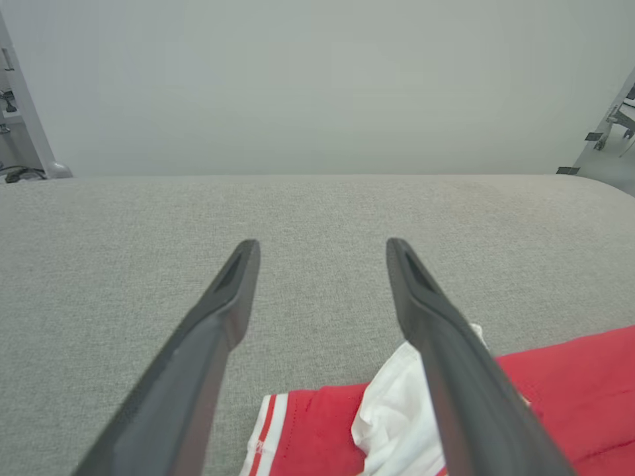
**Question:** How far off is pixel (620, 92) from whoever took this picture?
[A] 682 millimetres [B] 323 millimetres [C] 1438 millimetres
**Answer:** [A]

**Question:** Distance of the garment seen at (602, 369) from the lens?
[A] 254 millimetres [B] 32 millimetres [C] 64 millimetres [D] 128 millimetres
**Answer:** [A]

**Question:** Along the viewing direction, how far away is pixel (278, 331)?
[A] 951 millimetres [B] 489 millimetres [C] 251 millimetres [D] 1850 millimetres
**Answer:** [C]

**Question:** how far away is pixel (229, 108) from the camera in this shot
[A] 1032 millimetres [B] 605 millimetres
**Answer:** [B]

